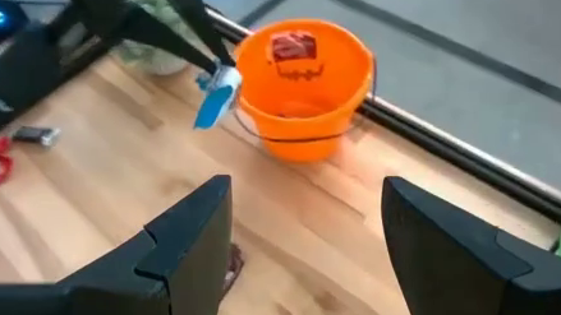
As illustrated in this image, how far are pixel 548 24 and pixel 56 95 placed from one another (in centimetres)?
198.8

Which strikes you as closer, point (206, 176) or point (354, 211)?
point (354, 211)

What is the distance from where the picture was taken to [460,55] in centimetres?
175.2

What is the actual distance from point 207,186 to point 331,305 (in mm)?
404

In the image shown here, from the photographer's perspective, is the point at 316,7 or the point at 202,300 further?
the point at 316,7

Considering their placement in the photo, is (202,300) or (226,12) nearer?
(202,300)

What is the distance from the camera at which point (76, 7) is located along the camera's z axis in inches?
8.11

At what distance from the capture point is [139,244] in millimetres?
69

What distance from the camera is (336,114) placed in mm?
433

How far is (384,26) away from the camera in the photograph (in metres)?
1.89

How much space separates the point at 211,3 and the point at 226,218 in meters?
2.20

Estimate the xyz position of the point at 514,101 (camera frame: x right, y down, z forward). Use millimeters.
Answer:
(910, -219, 1600)

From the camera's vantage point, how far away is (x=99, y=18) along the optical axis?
0.21 m

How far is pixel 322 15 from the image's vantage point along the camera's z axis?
1972 mm

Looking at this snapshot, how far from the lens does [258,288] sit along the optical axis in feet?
1.57

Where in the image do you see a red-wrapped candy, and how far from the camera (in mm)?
[297,45], 538 mm

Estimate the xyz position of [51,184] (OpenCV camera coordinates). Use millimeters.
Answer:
(-318, 37, 576)
